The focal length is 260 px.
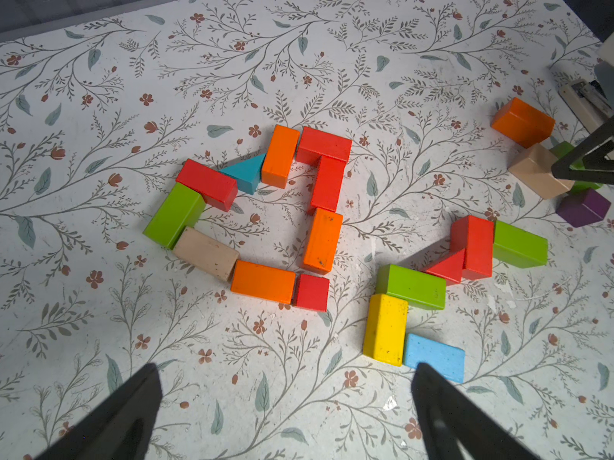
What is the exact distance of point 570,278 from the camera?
13.31 inches

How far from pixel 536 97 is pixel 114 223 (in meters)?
0.596

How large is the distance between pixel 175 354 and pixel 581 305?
0.456 meters

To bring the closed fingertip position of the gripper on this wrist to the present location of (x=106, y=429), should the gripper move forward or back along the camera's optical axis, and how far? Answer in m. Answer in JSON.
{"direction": "back", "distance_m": 0.032}

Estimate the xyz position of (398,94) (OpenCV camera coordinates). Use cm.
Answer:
(12.6, -17.9, 37.6)

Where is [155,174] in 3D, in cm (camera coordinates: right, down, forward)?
(-17.7, -6.0, 28.6)

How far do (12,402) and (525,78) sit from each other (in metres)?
0.726

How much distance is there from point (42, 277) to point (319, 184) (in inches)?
11.77

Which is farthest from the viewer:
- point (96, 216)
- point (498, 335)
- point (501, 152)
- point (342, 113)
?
point (501, 152)

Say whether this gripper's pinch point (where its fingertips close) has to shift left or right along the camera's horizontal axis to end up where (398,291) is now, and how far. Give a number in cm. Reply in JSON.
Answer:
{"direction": "right", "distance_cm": 9.8}

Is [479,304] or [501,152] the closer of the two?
[479,304]

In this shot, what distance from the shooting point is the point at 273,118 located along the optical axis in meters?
0.333

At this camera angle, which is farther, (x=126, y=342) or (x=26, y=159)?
(x=26, y=159)

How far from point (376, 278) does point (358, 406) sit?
4.73 inches

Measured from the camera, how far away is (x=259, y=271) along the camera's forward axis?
0.248 metres

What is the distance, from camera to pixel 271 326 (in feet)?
0.864

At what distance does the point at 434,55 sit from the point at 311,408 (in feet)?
1.562

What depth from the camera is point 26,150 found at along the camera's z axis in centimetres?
26.8

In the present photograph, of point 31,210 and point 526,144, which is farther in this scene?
point 526,144

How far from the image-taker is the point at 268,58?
1.174 feet

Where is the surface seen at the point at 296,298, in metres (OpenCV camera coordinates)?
(-0.011, 0.062, 0.253)

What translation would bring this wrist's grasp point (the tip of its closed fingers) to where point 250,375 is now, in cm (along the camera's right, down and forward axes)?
(-4.7, 8.3, 15.3)

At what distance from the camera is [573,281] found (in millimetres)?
338

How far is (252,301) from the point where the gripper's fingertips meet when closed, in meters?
0.180

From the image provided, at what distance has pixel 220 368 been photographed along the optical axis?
0.245 metres

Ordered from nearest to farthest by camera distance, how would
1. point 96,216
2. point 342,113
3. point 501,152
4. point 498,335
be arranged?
point 96,216 → point 498,335 → point 342,113 → point 501,152

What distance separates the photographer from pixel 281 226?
29.4cm
